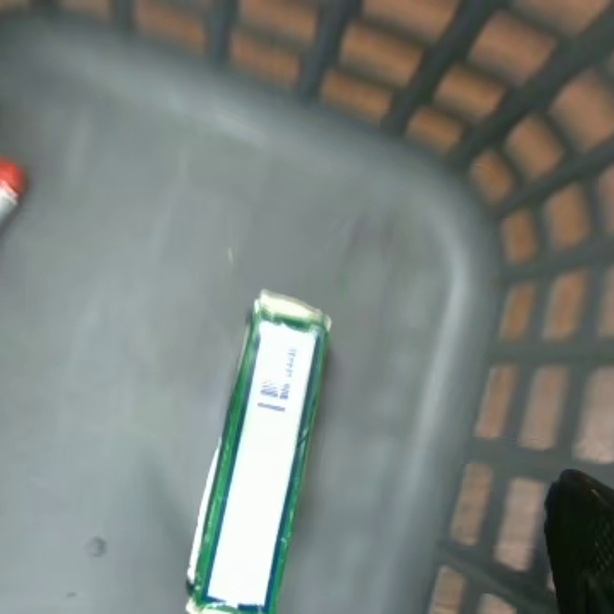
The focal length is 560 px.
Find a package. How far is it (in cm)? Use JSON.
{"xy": [258, 466], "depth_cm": 19.0}
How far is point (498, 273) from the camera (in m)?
0.21
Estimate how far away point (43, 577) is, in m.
0.19
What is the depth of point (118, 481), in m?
0.20
